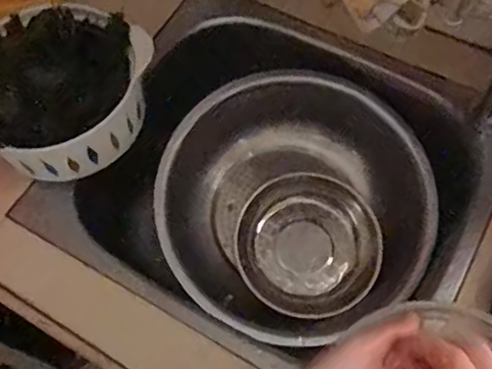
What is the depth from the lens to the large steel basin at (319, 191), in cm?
67.2
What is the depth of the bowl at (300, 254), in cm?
65.9
